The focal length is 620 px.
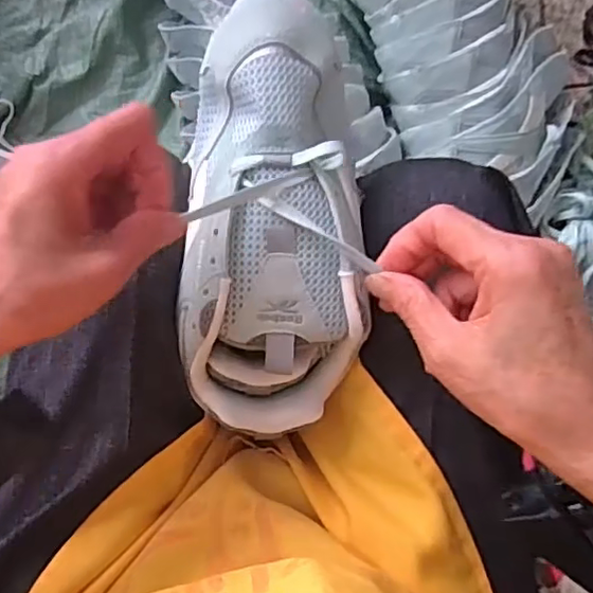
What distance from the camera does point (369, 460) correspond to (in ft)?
1.241

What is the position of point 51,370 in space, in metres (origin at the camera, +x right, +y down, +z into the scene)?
(-0.148, 0.044, 0.348)

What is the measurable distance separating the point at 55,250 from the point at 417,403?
0.751 feet

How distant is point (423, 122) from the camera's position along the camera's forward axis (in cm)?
72.2

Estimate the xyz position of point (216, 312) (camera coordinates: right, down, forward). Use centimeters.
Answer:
(-4.7, 0.9, 33.8)

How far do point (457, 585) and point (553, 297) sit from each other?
0.576ft

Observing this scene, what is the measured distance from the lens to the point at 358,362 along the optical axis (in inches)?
15.37

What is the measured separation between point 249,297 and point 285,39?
5.58 inches

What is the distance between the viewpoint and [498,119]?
69.4cm

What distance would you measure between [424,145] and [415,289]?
43.7cm

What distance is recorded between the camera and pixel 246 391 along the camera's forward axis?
0.383 meters

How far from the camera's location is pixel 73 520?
338 millimetres

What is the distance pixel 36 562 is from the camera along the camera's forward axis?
0.335 m

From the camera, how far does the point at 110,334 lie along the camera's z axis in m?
0.347

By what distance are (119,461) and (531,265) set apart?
23.6cm

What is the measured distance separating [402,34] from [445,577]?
0.579 m

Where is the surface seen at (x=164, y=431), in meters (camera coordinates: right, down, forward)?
(-0.083, 0.082, 0.367)

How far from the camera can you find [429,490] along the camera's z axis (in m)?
0.368
